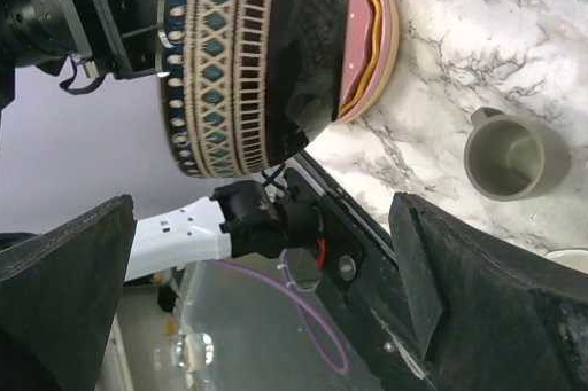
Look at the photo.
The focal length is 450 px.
If the grey-beige mug were dragged vertically to the bottom of the photo, would the bottom-left quarter contain it?
no

If the grey-beige mug must end up exactly halfway across the photo, which way does it travel, right or left?
left

